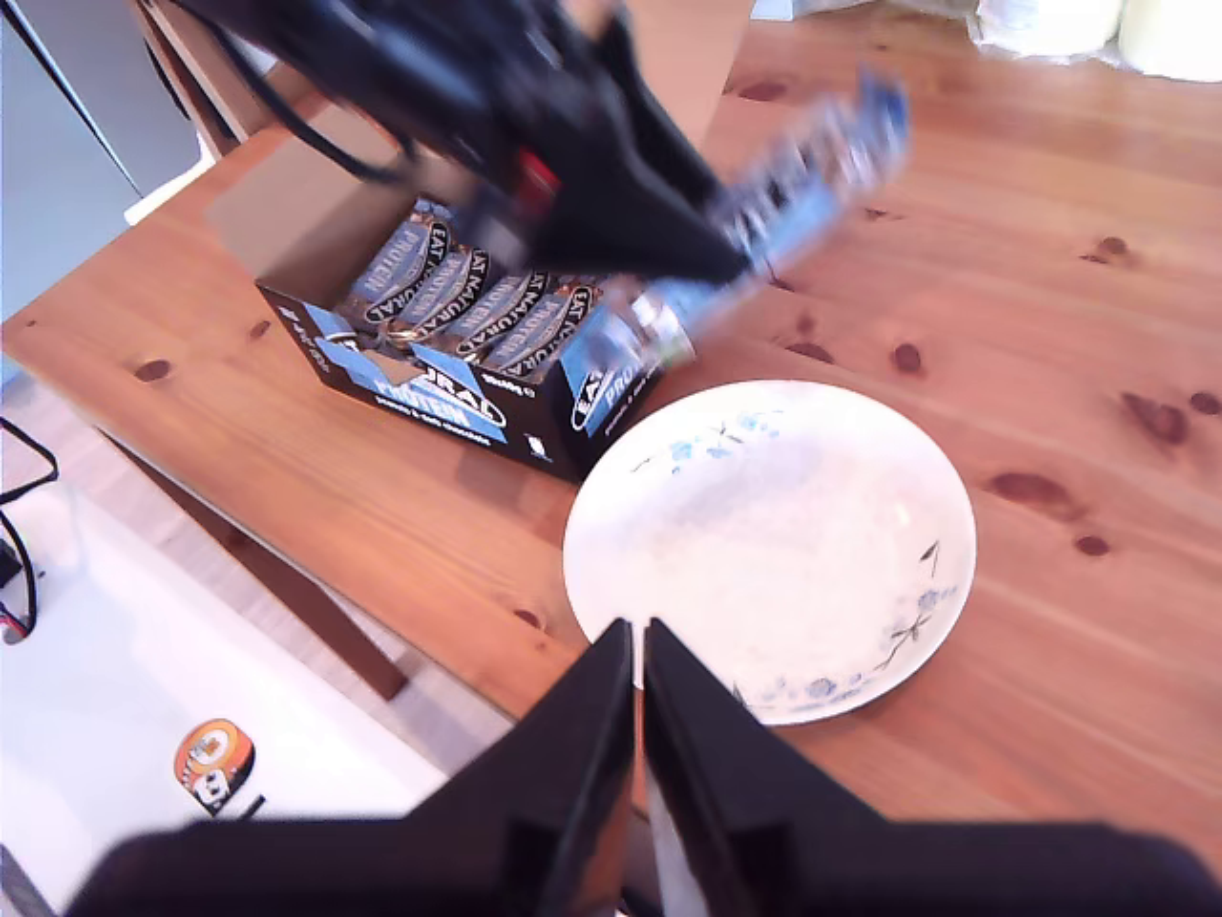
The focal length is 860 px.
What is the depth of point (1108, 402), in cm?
46.1
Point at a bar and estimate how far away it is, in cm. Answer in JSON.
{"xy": [764, 201], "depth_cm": 29.5}
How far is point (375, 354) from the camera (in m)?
0.509
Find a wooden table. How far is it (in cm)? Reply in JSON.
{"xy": [1070, 287], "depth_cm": 51.5}
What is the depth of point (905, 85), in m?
0.677
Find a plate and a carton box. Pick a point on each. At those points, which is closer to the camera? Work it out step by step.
Plate: at (764, 556), depth ≈ 43.9 cm
Carton box: at (449, 318), depth ≈ 55.8 cm
Comparison: 43.9 < 55.8
Closer: plate
